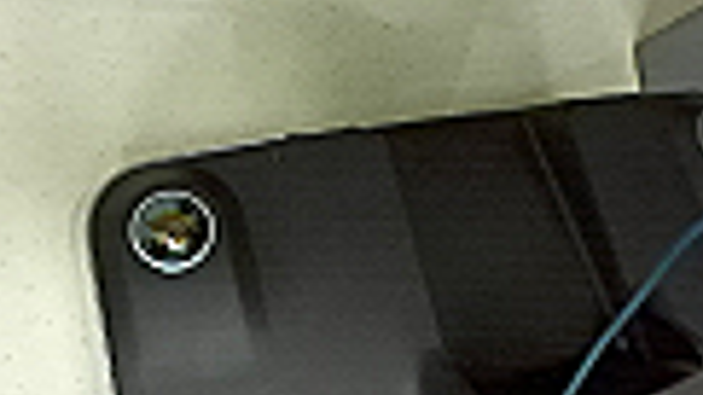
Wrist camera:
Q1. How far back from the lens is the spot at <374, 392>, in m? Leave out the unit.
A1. 0.366

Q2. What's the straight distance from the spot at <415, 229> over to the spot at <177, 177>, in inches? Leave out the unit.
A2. 7.7

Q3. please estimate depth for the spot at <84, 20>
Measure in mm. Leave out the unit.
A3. 638

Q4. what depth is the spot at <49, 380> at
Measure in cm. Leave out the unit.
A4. 56.4

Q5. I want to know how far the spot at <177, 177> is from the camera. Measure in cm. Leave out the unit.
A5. 36.3

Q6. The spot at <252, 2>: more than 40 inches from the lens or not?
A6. No

